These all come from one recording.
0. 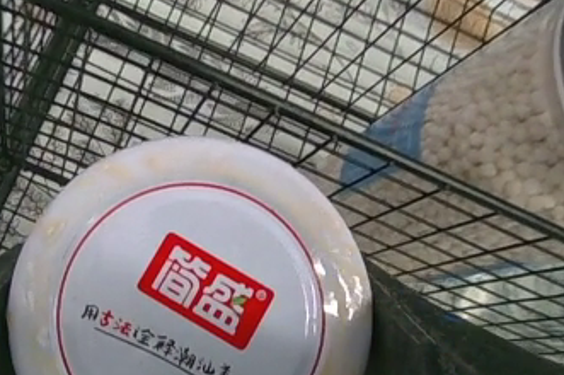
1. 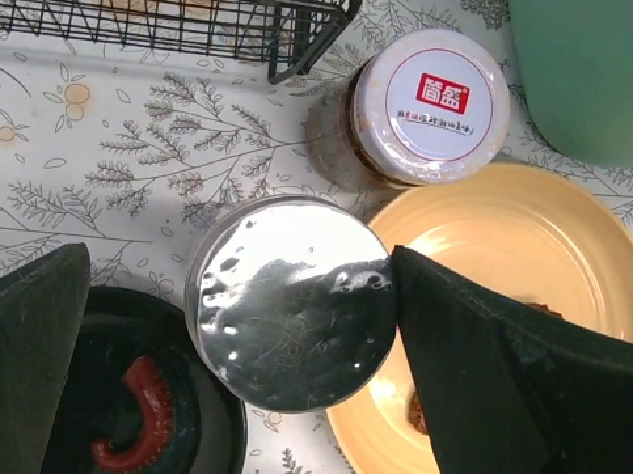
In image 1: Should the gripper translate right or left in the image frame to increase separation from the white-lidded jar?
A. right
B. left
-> B. left
